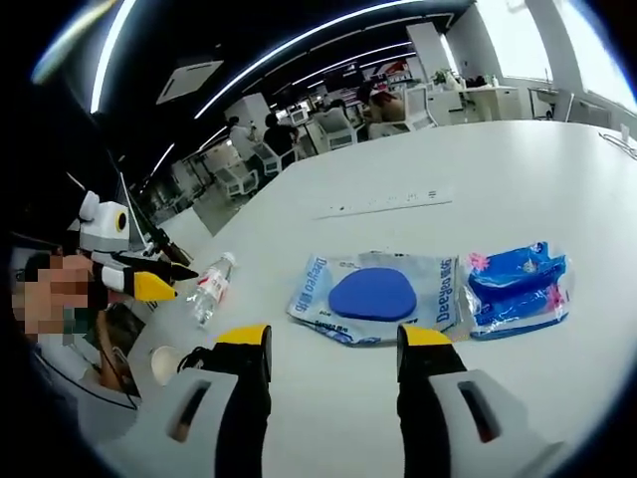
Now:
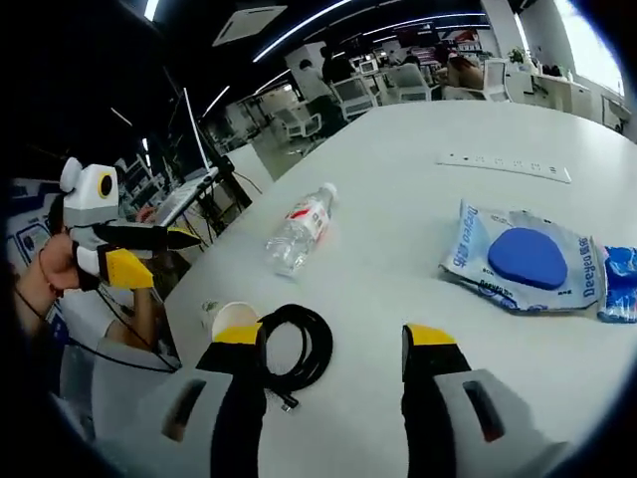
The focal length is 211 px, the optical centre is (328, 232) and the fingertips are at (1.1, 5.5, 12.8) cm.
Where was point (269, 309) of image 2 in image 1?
[188, 351]
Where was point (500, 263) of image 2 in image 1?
[337, 304]
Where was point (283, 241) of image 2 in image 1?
[193, 302]
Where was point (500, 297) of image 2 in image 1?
[333, 333]
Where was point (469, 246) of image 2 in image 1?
[313, 293]
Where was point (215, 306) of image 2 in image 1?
[153, 348]
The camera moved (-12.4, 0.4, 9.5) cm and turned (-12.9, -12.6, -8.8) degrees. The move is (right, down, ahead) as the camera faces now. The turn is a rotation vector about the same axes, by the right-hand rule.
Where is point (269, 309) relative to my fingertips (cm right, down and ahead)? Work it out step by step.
Match in image 1: (188, 351)
Lens distortion: too large to triangulate
Estimated depth ~ 27.1 cm
Right of the camera ~ -8.2 cm
Down from the camera ~ 10.6 cm
From the fingertips = (right, down, depth) - fingertips = (-8.2, 10.6, 27.1) - (1.1, 5.5, 12.8) = (-9.3, 5.1, 14.3) cm
Between the fingers? no
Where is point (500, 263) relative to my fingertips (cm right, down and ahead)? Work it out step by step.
Match in image 1: (337, 304)
Lens distortion: too large to triangulate
Estimated depth ~ 16.6 cm
Right of the camera ~ 18.1 cm
Down from the camera ~ 3.2 cm
From the fingertips = (right, down, depth) - fingertips = (18.1, 3.2, 16.6) - (1.1, 5.5, 12.8) = (17.0, -2.3, 3.8) cm
Between the fingers? no
